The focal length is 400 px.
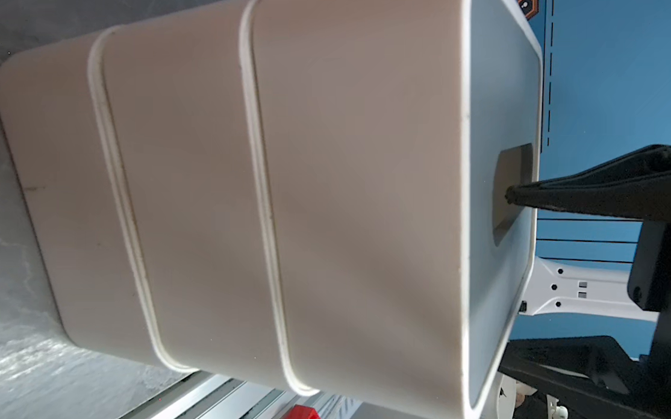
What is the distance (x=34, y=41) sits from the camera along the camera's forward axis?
194mm

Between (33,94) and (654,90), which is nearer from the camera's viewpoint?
(33,94)

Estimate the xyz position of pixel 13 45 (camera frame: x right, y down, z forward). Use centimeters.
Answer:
(-11.9, -5.6, 18.8)

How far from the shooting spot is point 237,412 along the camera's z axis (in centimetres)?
28.2

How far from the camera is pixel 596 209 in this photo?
134 millimetres

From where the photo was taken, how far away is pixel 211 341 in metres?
0.15

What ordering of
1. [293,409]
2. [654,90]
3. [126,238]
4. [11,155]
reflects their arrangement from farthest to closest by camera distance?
[654,90] → [293,409] → [11,155] → [126,238]

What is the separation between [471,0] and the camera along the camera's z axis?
90 mm

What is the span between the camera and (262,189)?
12.5cm

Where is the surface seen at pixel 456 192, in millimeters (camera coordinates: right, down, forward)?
(30, -4, 95)

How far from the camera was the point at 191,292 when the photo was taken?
0.486ft

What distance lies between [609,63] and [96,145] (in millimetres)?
746

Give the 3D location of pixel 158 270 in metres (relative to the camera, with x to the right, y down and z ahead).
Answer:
(-0.060, 0.021, 0.155)

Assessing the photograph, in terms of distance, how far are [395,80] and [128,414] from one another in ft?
0.72

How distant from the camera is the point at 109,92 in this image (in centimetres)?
15.0

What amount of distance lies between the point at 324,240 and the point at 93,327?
120mm

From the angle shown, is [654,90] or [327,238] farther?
[654,90]

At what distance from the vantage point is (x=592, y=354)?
177 millimetres

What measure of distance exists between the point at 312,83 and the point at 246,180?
3.4cm

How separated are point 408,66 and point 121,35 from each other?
102 mm

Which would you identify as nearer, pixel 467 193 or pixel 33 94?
pixel 467 193

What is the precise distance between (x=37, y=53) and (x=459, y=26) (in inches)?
6.08

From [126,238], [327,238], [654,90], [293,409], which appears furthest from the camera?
[654,90]
